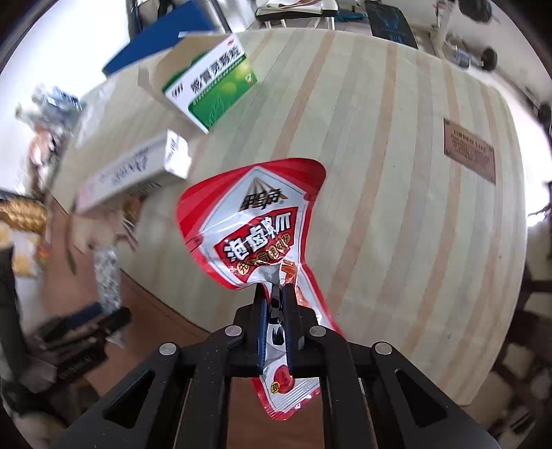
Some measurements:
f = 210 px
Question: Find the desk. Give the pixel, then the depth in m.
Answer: (397, 207), 0.180m

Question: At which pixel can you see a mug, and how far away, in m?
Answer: This image doesn't seem to have a mug in it.

